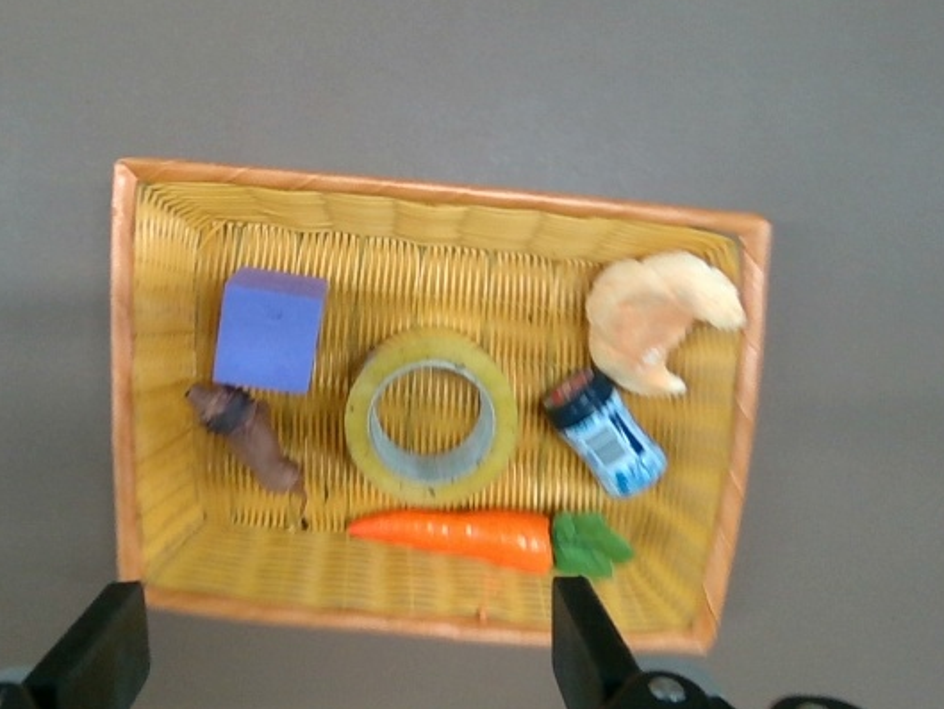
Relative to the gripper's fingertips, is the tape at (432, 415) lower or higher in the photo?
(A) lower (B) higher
B
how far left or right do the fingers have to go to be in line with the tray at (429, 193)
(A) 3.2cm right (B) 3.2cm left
A
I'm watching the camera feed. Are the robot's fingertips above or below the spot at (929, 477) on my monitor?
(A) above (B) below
B
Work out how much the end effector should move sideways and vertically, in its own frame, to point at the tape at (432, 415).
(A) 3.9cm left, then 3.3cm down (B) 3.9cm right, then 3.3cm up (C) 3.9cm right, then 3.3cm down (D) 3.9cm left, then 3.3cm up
C
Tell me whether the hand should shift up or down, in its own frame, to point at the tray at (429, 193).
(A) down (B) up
B
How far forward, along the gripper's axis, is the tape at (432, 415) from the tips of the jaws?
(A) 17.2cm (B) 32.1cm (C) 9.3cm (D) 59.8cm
B
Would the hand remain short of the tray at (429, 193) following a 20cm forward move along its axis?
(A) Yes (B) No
A
